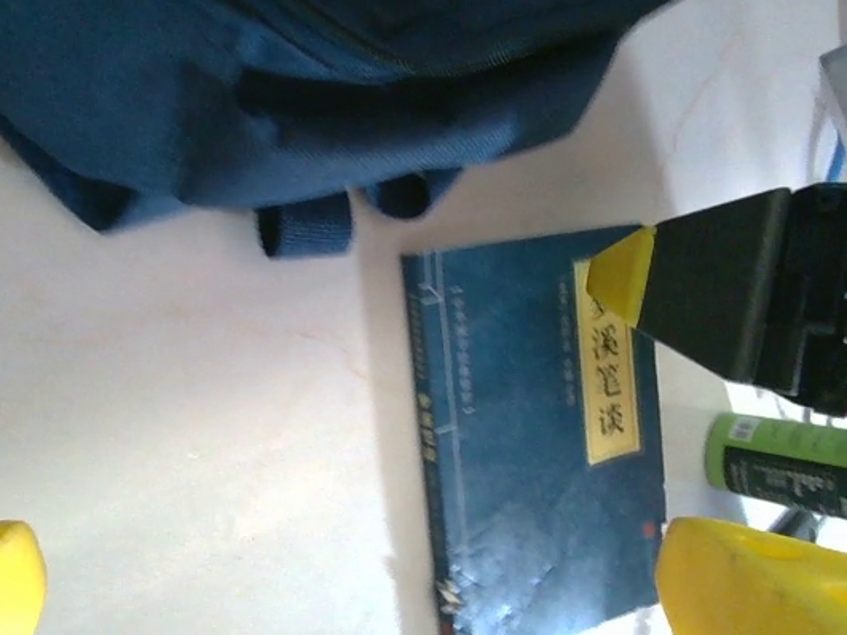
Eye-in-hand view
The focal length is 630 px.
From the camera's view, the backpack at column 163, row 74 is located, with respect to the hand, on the left.
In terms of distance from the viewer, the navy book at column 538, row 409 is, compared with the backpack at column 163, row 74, farther.
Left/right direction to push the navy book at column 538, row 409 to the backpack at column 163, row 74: left.
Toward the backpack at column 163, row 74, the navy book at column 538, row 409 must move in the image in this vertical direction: up.
